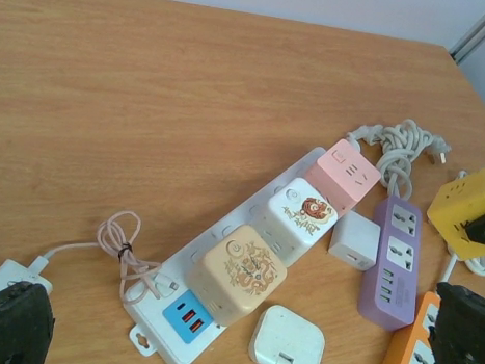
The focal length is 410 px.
**What move in the plane normal to the approach direction makes the tool tip face the loose white adapter at pixel 287,345 head-on? Answer in millimetres. Answer in JSON. Positive means right and down.**
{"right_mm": 43, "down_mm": 239}

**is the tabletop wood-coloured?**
yes, brown wood look

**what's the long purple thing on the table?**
It's a power strip with several sockets.

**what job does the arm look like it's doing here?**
handling power strips and adapters

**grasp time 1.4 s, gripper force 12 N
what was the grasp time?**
1.4 s

